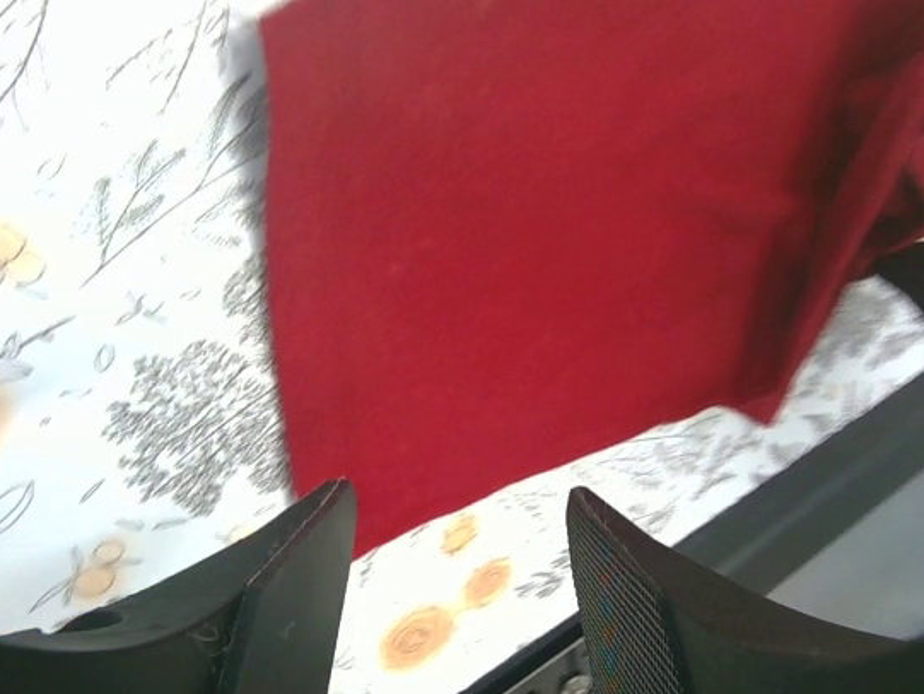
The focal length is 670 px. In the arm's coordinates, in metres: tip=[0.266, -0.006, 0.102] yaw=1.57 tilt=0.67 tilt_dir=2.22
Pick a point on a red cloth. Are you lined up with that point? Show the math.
Red cloth: at (567, 226)
Going straight down, the gripper lands at: (312, 362)
Offset right in the picture ≈ 0.099 m
Offset up in the picture ≈ 0.032 m
Picture right, in the arm's axes = (cos(yaw), sin(yaw)) = (cos(1.57), sin(1.57)) = (0.001, 1.000)
Picture up, in the arm's axes = (-sin(yaw), cos(yaw)) = (-1.000, 0.001)
Move = offset right × picture right + offset up × picture up = 0.099 × (0.001, 1.000) + 0.032 × (-1.000, 0.001) = (-0.032, 0.099) m
Goal = tip + move = (0.266, -0.006) + (-0.032, 0.099) = (0.234, 0.093) m
Distance to move = √((-0.032)² + 0.099²) = 0.104 m
Lined up (within 0.02 m)? 0.104 ≥ 0.02, so no
